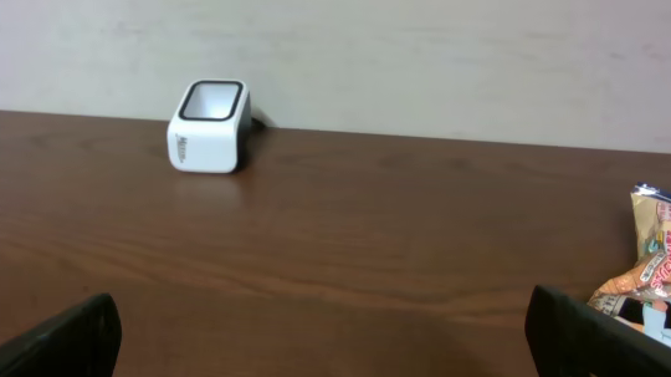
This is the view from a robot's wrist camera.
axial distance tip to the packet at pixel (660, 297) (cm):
14.7
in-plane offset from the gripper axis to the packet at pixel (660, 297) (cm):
right 23.7 and down 11.7
